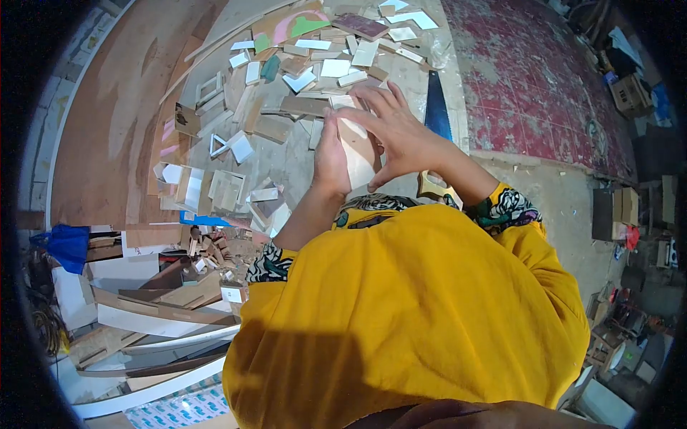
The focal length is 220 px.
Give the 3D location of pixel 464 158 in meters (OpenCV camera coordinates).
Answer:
(0.158, -0.093, 0.283)

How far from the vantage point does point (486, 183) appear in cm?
29.2

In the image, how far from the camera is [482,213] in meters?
0.303

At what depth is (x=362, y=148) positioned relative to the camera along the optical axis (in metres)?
0.305

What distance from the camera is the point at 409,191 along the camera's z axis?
1.866 ft

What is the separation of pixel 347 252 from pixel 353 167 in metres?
0.121

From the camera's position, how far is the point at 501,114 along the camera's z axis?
1.069 m

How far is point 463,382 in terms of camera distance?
4.66 inches

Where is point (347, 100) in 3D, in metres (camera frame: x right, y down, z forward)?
(-0.011, -0.169, 0.273)

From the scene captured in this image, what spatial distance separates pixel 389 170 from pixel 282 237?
18.9cm

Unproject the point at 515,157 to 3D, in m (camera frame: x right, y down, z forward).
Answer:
(1.040, -0.419, 1.112)

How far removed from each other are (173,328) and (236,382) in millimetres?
1354

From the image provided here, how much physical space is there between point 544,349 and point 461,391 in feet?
0.284

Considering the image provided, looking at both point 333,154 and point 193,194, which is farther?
point 193,194

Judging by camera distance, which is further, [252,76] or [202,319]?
[202,319]

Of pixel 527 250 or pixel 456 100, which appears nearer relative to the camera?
pixel 527 250

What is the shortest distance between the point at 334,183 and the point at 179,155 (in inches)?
30.12

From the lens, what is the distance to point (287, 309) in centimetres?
22.0

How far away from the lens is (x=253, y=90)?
60.0cm

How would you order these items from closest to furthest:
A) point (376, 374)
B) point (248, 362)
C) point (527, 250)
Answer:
1. point (376, 374)
2. point (248, 362)
3. point (527, 250)

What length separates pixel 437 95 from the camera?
547mm

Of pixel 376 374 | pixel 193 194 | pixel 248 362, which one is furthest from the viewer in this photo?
pixel 193 194

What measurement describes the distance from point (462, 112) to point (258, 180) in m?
0.647
